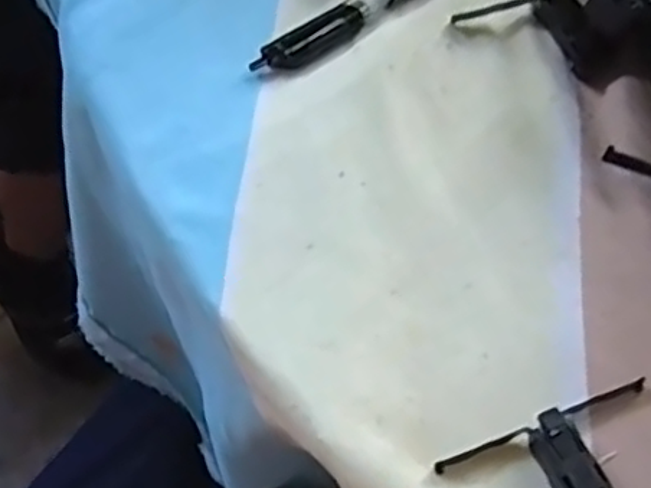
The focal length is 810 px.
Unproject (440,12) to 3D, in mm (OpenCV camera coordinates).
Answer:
(53, -107, 396)

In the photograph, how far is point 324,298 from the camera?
322mm

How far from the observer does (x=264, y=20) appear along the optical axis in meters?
0.389

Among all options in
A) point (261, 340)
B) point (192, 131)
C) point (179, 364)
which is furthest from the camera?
point (179, 364)

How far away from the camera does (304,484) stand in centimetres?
48.0

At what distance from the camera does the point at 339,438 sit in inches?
11.56

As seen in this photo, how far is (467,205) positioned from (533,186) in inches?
1.14

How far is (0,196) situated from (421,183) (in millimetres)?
706

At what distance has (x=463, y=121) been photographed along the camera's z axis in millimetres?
365

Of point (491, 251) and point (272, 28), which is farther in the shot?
point (272, 28)

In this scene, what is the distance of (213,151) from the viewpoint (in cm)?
35.5

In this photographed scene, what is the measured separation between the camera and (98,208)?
416 mm

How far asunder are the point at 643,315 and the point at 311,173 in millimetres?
143

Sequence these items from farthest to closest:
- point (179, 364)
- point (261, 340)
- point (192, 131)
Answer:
point (179, 364), point (192, 131), point (261, 340)

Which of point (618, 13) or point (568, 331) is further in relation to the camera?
point (618, 13)

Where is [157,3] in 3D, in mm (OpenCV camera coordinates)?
(-80, -113, 395)

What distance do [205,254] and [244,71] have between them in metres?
0.095

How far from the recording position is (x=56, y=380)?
1.100 m

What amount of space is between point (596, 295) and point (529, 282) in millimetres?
26

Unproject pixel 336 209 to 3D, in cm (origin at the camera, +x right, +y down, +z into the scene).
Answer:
(0.4, -1.4, 34.1)

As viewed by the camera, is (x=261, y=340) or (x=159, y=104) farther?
(x=159, y=104)

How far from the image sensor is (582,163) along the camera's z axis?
0.355 m

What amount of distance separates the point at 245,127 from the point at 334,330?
0.339 ft
